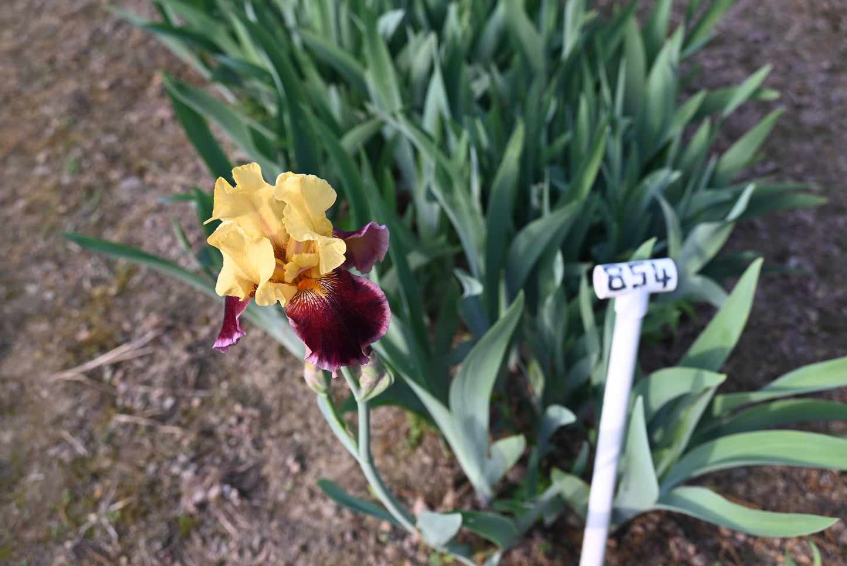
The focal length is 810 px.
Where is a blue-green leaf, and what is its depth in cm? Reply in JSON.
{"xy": [740, 514], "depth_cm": 71.8}
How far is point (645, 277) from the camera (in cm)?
62.2
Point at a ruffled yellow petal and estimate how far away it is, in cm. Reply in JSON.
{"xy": [251, 205], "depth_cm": 50.7}
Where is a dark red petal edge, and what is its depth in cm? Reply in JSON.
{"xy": [339, 319], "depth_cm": 50.6}
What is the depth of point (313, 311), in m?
0.508
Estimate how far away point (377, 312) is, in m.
0.511
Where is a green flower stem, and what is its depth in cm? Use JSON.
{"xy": [368, 459], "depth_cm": 65.1}
